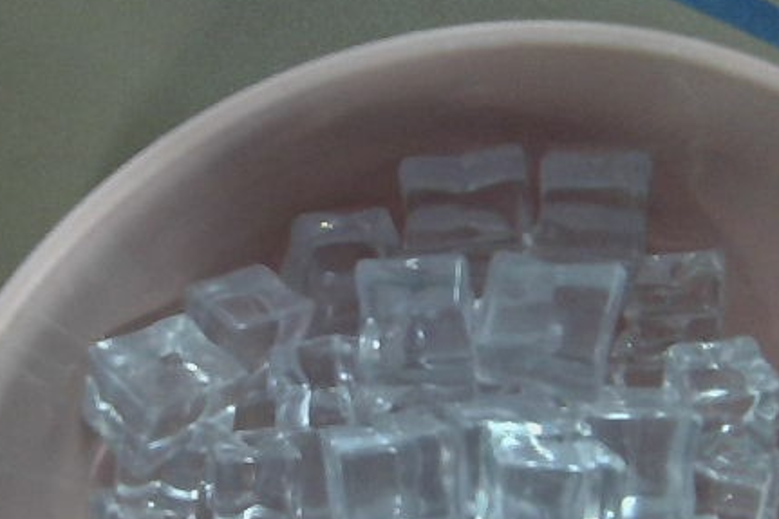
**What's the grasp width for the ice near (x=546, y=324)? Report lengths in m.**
Approx. 0.025 metres

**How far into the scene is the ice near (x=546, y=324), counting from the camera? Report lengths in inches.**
Approx. 6.2 inches

